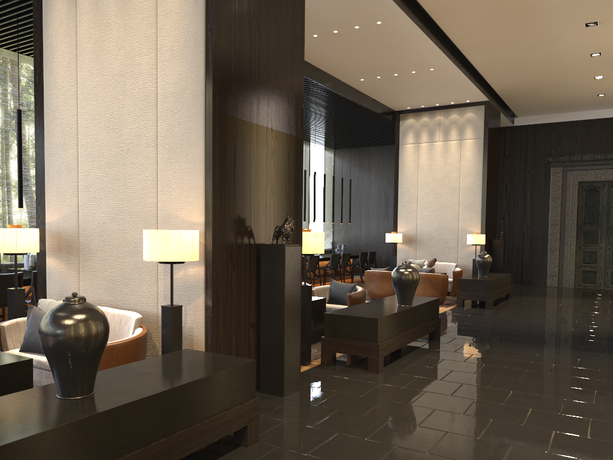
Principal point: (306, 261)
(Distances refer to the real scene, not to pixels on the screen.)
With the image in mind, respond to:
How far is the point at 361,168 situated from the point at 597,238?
6.71 meters

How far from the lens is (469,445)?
3281mm

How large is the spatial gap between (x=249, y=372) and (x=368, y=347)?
1.99 metres

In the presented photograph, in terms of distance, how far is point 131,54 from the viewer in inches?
165

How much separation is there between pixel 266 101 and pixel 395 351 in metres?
3.08

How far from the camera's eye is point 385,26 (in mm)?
7362

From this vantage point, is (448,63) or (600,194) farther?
(600,194)

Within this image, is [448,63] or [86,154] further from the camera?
[448,63]

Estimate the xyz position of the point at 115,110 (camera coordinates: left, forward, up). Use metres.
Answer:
(1.56, 4.33, 1.23)

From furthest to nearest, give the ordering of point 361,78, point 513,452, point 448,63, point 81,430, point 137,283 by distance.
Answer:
point 361,78, point 448,63, point 137,283, point 513,452, point 81,430

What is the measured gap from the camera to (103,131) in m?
4.41

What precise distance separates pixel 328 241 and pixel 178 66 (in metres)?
13.0

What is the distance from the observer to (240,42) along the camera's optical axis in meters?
4.02

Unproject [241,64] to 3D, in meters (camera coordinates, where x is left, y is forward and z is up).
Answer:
(0.50, 4.04, 1.50)

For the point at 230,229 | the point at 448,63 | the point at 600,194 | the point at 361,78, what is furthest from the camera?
the point at 600,194

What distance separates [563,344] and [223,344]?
443 cm

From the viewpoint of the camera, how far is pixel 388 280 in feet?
33.1

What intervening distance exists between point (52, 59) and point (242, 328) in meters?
2.96

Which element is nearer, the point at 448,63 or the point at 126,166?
the point at 126,166

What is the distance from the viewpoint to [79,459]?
87.6 inches

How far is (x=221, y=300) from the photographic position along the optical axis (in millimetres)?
3939

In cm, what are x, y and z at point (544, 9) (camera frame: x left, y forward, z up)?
(-324, 723, 344)

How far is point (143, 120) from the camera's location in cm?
416
